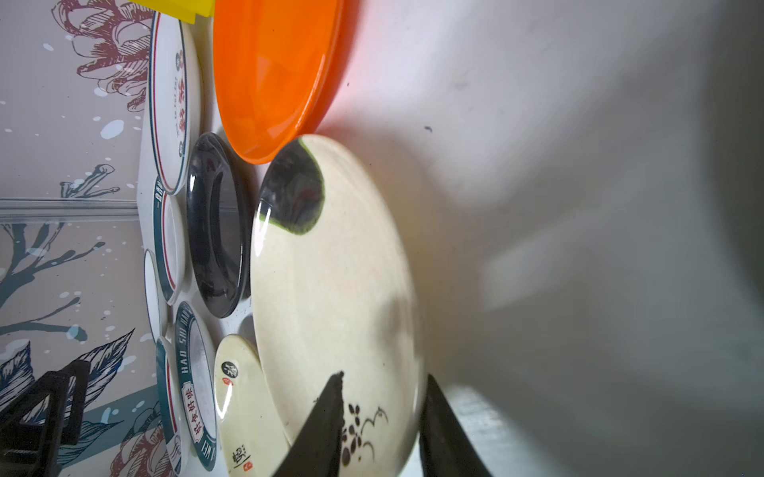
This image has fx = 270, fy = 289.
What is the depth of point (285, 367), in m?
0.155
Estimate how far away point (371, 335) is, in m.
0.117
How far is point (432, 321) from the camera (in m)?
0.105
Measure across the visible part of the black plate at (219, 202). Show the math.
Real size ≈ 14.5 cm
Opposite edges: (219, 137), (219, 317)
Apparent size = 317 - 137 = 180 px
